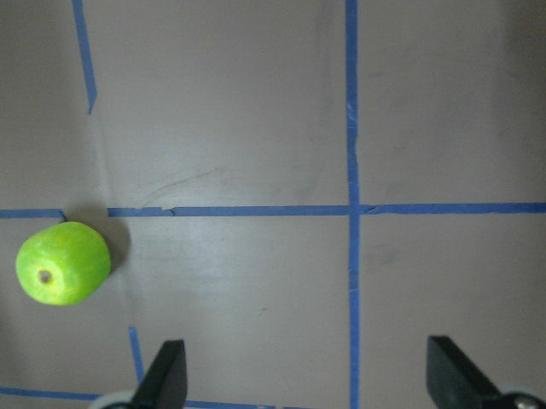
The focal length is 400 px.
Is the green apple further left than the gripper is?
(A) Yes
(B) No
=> (A)
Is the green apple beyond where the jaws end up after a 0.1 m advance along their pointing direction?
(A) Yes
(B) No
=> (A)
